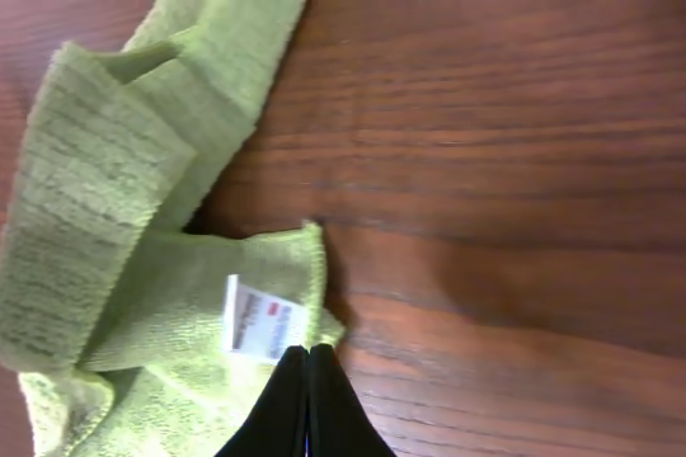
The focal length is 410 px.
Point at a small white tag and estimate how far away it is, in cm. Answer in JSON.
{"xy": [254, 319], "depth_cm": 13.1}
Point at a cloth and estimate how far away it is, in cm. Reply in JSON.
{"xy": [97, 255], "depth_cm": 13.5}
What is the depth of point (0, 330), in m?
0.131
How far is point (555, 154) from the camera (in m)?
0.134
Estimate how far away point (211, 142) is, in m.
0.168
